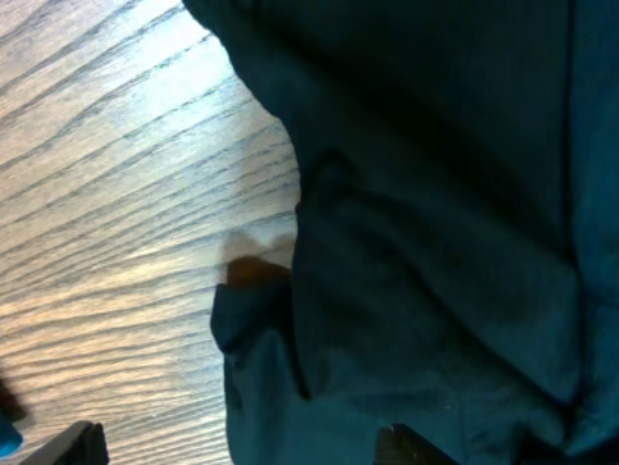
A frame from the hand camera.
(1) How far is the cloth at (497, 310) from the end of the gripper fingers in cm?
Solution: 9.5 cm.
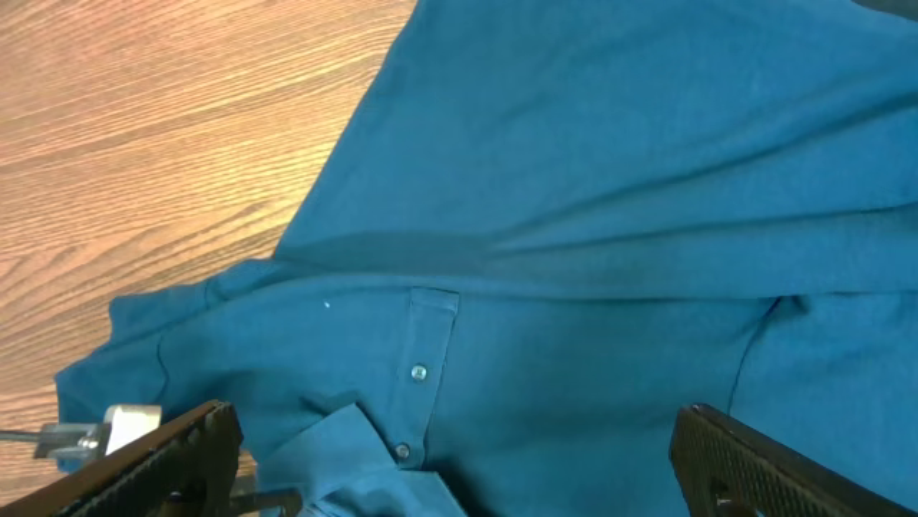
(2) How far is the navy garment at (597, 244) from the end of the gripper fingers in cm?
Solution: 26.7 cm.
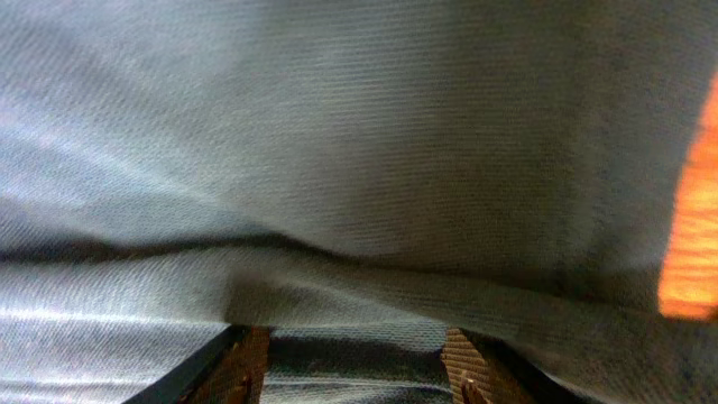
(3) How far is the cloth at (315, 166) from the end of the gripper fingers in cm?
Solution: 4.7 cm.
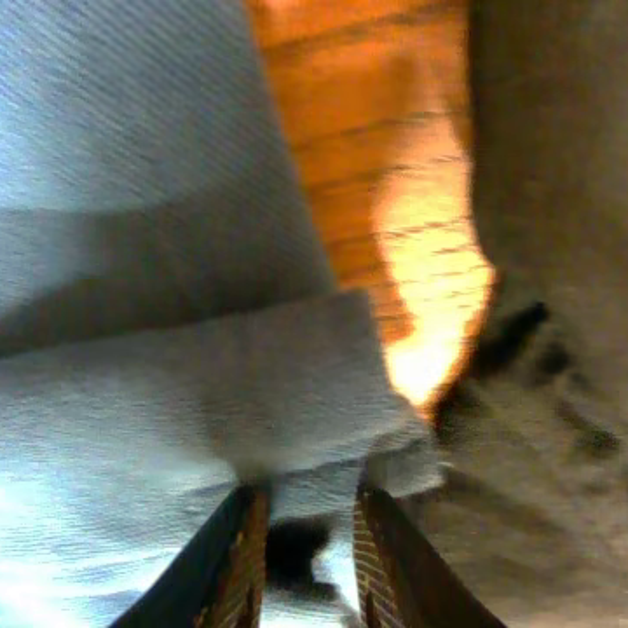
(4) How far is the cloth at (65, 346) from the end of the gripper fingers in cm?
Solution: 4.8 cm.
